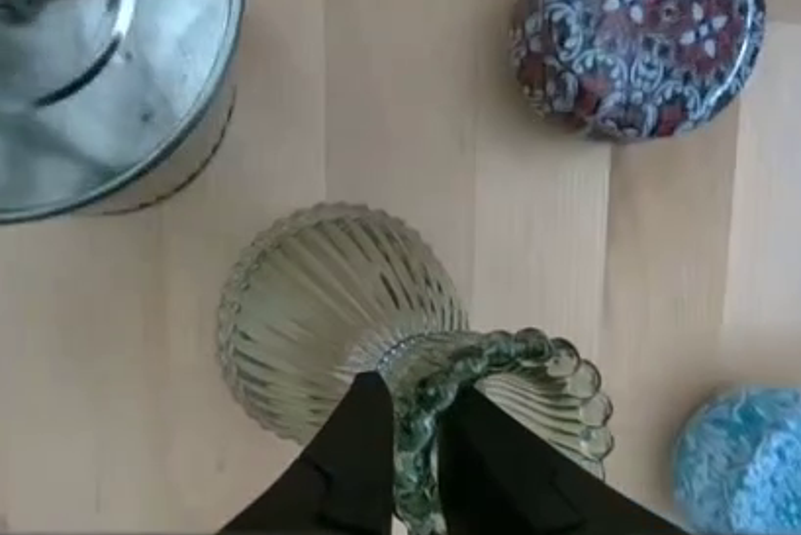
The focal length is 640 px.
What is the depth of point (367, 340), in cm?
12.7
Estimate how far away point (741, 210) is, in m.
0.217
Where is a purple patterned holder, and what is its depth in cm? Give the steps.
Position in the image: (637, 18)
Edge pixels: (512, 45), (760, 45)
Apparent size = 760 − 512 = 248 px
True size ≈ 6.5 cm
Depth = focal length × true size / apparent size = 640 × 6.5 / 248 = 16.8 cm
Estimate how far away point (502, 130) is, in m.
0.197
